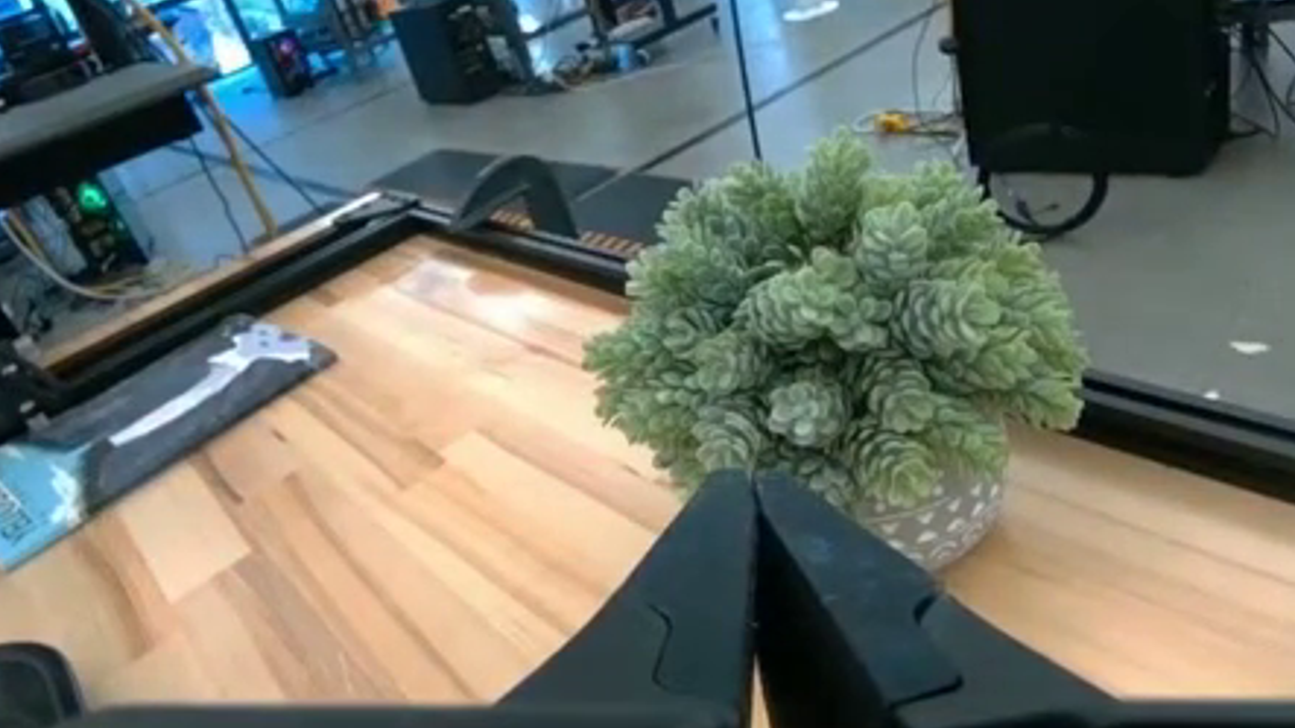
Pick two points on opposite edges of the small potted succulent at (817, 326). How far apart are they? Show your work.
Actual size: about 14.1 cm
Opposite edges: (631, 266), (1076, 410)
Apparent size = sqrt((1076 - 631)^2 + (410 - 266)^2) = 468 px
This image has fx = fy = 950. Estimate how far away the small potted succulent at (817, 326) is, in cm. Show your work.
Depth = focal length * actual size / apparent size = 950 * 14.1 / 468 = 28.6 cm
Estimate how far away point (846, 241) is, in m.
0.291
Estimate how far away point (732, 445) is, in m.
0.261
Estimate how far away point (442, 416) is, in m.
0.514
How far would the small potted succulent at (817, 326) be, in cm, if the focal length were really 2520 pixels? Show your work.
Depth = focal length * actual size / apparent size = 2520 * 14.1 / 468 = 75.9 cm
